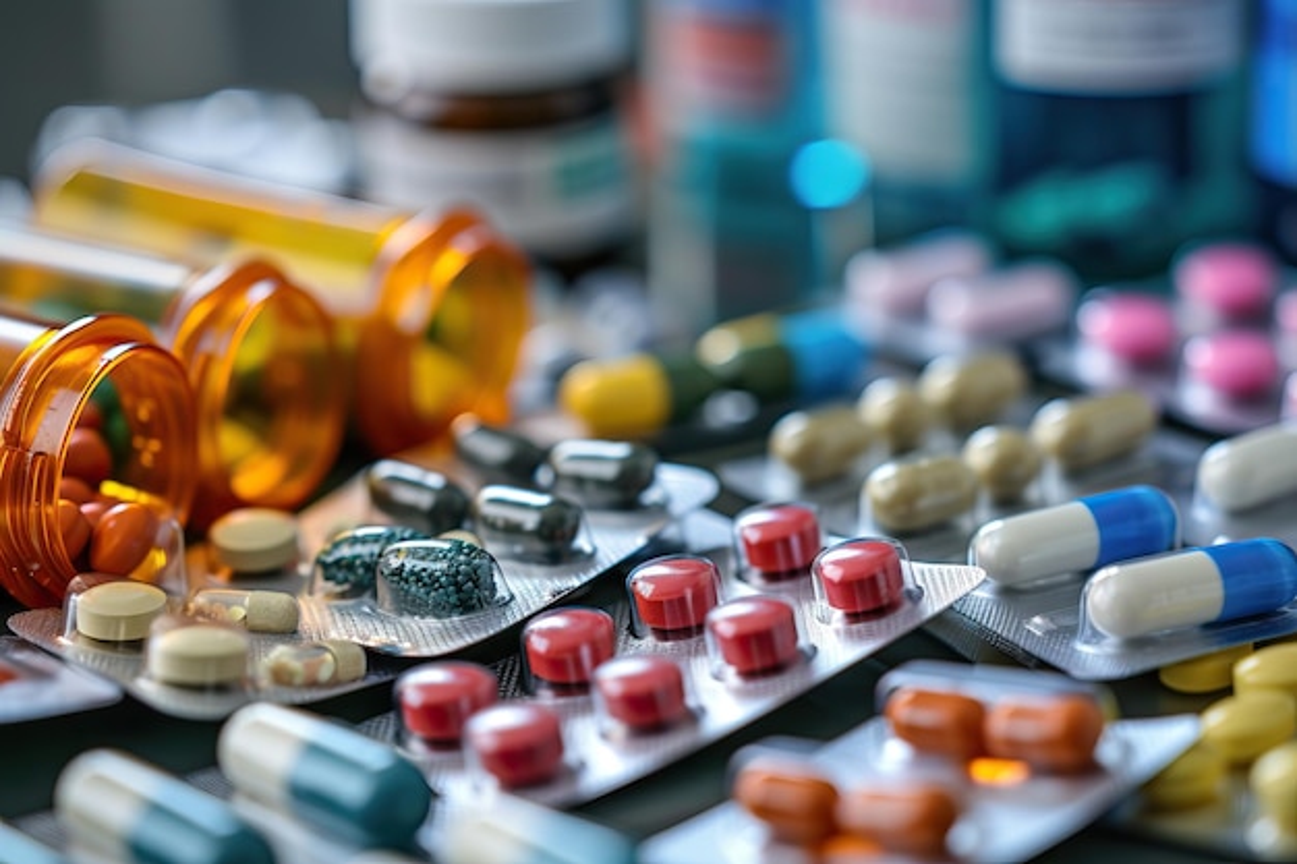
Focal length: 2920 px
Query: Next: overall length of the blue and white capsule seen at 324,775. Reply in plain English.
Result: The longest visible dimension of the blue and white capsule seen at 324,775 is 0.8 inches.
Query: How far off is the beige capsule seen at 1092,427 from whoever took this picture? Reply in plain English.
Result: Relative to the camera, the beige capsule seen at 1092,427 sits at a depth of 12.8 inches.
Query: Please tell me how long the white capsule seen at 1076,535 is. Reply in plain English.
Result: The object referred to as the white capsule seen at 1076,535 is roughly 0.8 inches long.
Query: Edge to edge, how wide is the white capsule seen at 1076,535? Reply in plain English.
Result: The true width of the white capsule seen at 1076,535 is 0.3 inches.
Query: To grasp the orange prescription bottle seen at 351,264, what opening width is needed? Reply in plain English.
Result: To fit around the orange prescription bottle seen at 351,264, the fingers should spread 1.1 inches.
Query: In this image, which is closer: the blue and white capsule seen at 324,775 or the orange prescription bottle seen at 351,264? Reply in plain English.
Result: Of the blue and white capsule seen at 324,775 and the orange prescription bottle seen at 351,264, the one in front from the camera's view is the blue and white capsule.
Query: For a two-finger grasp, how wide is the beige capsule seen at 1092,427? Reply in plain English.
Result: Side to side, the width of the beige capsule seen at 1092,427 is about 0.3 inches.
